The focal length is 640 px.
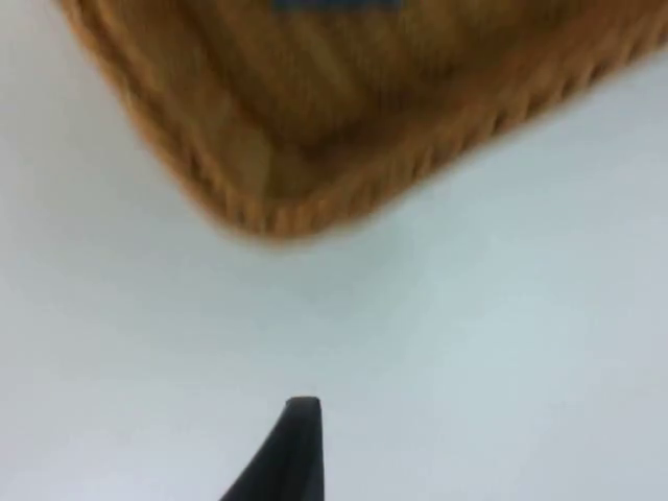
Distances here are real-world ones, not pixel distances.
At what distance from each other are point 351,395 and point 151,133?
0.14m

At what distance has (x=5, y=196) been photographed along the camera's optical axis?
25.6 centimetres

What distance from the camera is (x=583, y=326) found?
27.8cm

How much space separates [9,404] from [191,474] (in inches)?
3.09

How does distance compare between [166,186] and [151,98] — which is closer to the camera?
[151,98]

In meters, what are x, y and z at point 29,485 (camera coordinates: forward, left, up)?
(0.264, 0.126, -0.092)

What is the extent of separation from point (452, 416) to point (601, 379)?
0.07 meters

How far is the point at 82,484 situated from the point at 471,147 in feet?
0.67

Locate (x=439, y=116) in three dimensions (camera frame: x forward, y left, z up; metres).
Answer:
(0.205, -0.032, 0.047)

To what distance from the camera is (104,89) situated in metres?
0.26

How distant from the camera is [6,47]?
0.25 metres

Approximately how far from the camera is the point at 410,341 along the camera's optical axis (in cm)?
27.2

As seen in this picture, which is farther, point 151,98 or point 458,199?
point 458,199

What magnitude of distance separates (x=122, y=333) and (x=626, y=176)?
0.22 meters

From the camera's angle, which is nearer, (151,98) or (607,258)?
(151,98)

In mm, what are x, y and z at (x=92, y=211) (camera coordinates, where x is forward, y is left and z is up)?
(259, 99, 20)

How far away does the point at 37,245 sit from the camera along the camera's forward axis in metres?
0.26

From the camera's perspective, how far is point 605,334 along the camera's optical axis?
0.28m

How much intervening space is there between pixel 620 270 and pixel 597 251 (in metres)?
0.01

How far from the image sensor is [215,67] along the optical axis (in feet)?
0.80

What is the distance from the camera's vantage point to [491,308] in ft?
0.90
